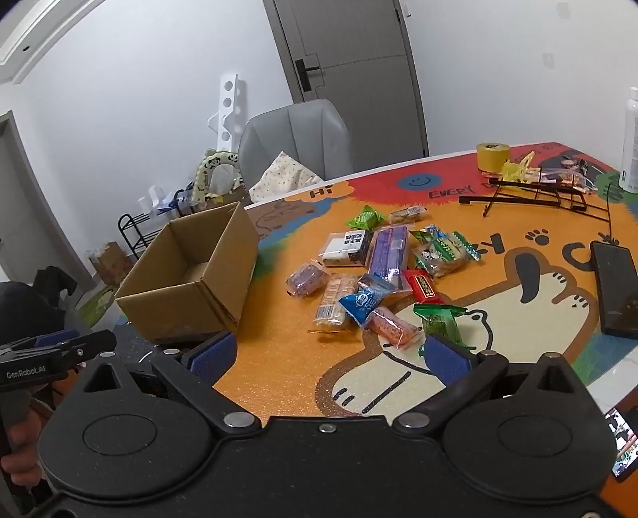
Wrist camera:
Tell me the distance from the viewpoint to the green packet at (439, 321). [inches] That's 10.3 inches.
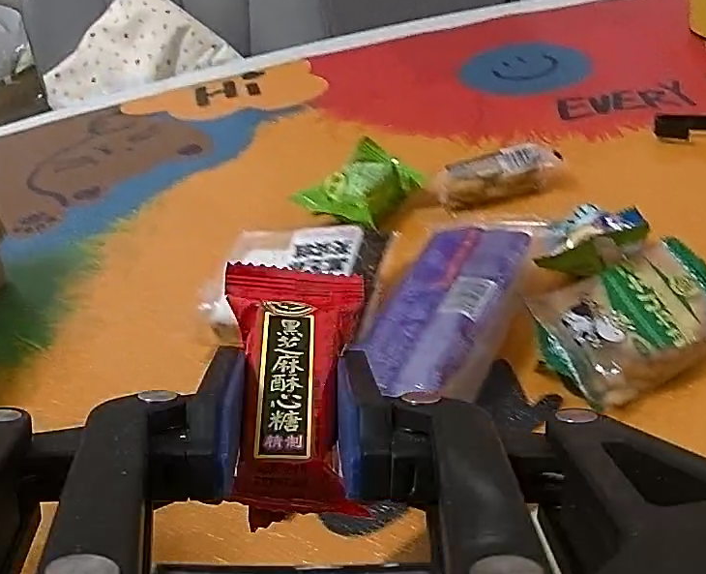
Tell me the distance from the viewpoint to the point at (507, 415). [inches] That's 10.1 inches.
